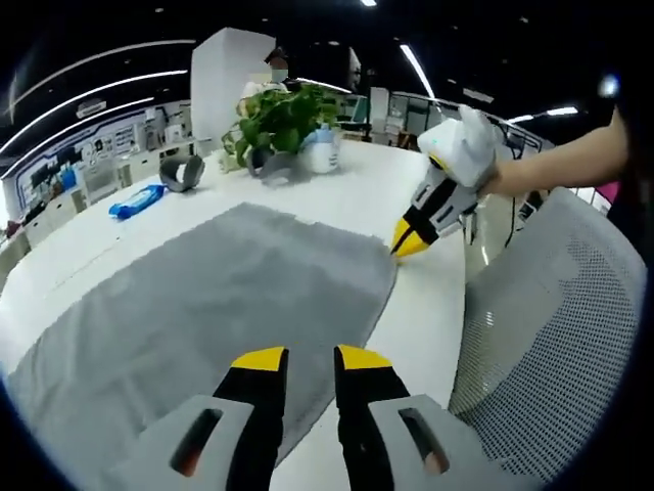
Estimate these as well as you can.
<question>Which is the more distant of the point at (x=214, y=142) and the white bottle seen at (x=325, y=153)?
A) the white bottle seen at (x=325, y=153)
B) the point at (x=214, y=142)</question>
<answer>B</answer>
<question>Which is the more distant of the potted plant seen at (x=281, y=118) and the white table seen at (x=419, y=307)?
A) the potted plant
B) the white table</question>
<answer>A</answer>
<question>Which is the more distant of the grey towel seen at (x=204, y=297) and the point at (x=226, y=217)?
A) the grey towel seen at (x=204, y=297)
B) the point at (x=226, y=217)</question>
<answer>B</answer>
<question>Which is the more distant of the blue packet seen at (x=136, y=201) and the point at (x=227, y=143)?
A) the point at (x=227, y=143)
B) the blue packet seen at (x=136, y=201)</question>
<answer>A</answer>
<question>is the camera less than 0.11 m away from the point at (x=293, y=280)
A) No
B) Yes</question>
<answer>A</answer>
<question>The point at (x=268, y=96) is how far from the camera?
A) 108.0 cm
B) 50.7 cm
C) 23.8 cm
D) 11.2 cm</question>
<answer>B</answer>
